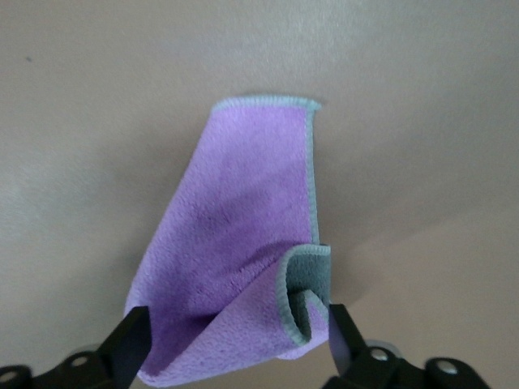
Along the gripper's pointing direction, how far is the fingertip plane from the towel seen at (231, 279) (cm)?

approx. 2.6 centimeters

